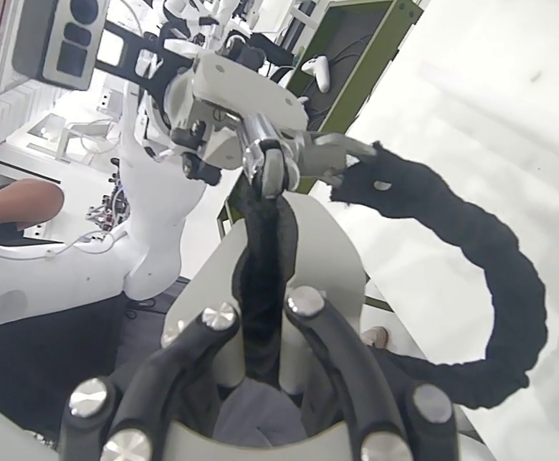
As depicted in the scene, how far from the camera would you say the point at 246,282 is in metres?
0.111

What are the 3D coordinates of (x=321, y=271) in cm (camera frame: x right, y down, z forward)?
(1.2, 1.2, 9.9)

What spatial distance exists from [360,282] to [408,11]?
0.725m

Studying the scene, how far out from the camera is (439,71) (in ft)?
1.324

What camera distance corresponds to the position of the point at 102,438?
0.063m

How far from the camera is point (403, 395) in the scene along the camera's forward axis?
7.4 cm

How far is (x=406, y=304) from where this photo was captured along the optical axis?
405 mm

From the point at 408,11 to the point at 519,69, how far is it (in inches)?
15.11

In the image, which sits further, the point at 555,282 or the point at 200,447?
the point at 555,282

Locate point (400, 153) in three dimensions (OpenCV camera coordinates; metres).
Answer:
(0.171, -0.108, 0.491)

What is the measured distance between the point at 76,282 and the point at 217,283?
0.388m

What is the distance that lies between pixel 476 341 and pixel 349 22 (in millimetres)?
835

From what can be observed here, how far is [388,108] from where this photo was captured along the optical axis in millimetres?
542

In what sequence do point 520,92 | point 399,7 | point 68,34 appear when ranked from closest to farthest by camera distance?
point 68,34 → point 520,92 → point 399,7

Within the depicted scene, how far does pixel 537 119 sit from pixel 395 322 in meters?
1.194

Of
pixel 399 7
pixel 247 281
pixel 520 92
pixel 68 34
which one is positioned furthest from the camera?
pixel 399 7

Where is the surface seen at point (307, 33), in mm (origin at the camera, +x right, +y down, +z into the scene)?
(274, -1870, 3233)

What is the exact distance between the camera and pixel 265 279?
0.381ft

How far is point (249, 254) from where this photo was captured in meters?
0.111

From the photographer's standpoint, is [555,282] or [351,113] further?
[351,113]

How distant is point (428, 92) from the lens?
1.560ft

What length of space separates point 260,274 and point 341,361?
0.157ft

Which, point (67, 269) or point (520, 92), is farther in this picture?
point (67, 269)
